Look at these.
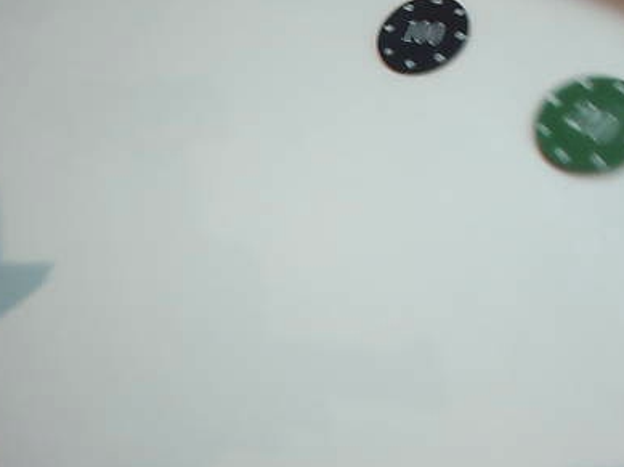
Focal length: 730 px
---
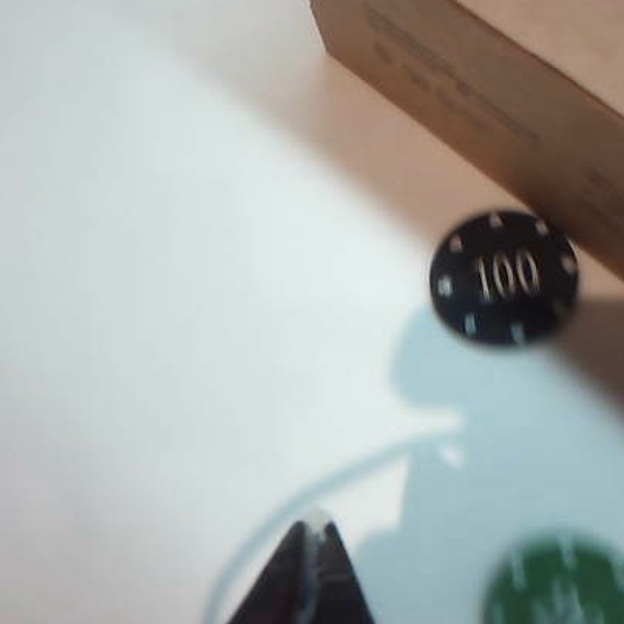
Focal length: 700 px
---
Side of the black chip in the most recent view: right.
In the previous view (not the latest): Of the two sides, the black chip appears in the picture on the right.
